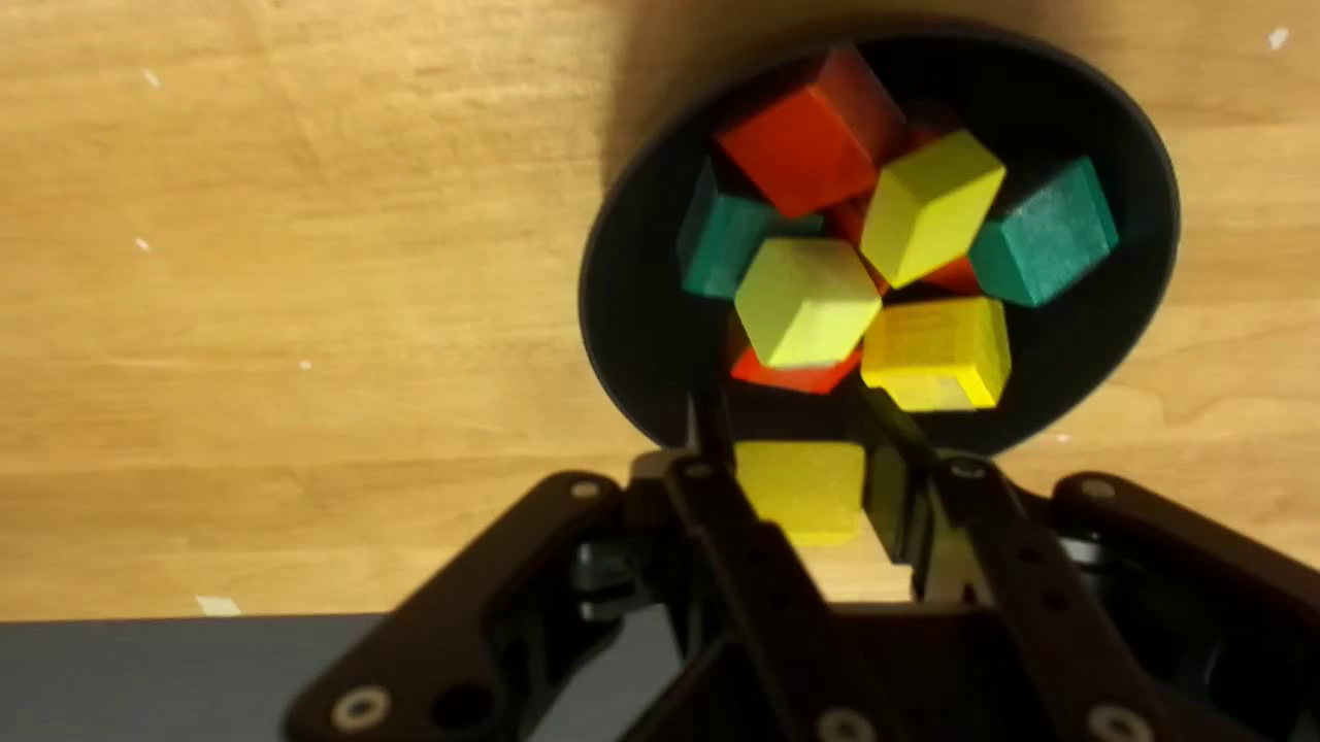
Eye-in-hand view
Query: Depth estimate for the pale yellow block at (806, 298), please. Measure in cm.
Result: 22.5 centimetres
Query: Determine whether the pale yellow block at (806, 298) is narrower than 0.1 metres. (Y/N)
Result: Y
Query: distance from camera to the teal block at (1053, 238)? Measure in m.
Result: 0.222 metres
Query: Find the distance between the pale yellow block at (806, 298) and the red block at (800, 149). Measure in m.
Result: 0.043 metres
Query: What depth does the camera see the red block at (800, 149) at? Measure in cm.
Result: 20.9 centimetres
